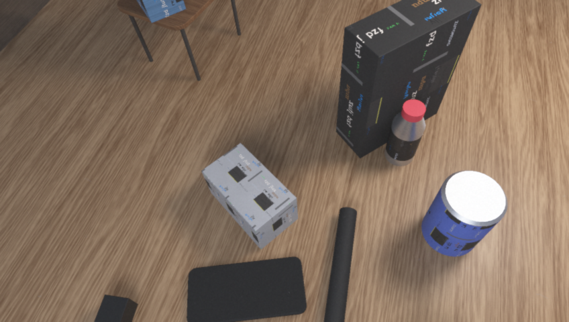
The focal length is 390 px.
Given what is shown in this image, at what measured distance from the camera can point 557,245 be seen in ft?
1.742

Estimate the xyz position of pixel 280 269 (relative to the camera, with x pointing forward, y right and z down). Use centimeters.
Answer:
(52.8, -0.5, 14.6)

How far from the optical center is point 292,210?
53.9 centimetres

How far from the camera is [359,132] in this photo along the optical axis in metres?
0.580

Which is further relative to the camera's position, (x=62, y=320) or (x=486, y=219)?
(x=62, y=320)

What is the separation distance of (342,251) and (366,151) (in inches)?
6.87

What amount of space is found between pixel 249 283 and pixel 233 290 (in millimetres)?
22

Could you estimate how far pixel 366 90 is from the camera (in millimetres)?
507

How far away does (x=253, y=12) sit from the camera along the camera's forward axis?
2.765ft

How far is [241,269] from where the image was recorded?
1.742ft

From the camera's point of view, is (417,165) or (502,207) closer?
(502,207)

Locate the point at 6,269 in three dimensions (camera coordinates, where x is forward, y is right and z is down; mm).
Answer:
(560, -397, 155)

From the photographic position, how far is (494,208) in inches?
17.63

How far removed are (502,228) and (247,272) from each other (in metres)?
0.359

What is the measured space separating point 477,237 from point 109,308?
46.0cm

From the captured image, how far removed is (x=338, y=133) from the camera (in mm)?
650
